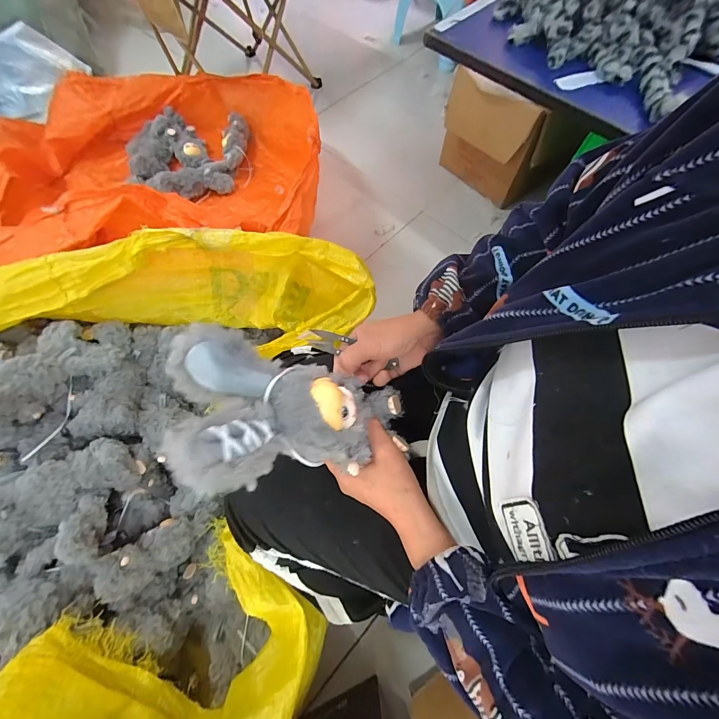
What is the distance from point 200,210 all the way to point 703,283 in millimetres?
723

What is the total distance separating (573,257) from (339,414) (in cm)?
21.3

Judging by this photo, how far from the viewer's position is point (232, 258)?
65.6 centimetres

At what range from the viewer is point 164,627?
20.72 inches

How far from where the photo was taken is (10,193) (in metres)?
0.916

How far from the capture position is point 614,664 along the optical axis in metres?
0.152

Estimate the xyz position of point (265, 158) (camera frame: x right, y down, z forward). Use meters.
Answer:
(-0.320, -0.686, 1.127)

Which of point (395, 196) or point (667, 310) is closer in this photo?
point (667, 310)

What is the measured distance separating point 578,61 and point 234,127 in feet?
3.302

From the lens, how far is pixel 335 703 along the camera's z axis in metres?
0.572

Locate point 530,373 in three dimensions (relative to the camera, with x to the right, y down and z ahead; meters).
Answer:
(0.121, 0.010, 0.233)

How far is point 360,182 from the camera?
3.750ft

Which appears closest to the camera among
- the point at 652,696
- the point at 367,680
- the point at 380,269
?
the point at 652,696

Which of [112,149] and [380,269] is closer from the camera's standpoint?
[380,269]

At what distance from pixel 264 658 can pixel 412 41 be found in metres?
2.051

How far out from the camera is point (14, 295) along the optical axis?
0.550m

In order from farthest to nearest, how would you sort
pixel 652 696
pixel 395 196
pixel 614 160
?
pixel 395 196 → pixel 614 160 → pixel 652 696

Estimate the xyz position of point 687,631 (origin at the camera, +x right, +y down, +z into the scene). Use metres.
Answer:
(0.129, 0.106, 0.129)

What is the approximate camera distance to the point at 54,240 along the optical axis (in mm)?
630

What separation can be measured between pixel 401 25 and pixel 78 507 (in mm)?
1913

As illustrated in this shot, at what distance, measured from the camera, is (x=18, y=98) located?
1.137 meters

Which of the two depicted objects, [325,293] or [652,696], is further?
[325,293]

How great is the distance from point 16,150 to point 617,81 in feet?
4.721
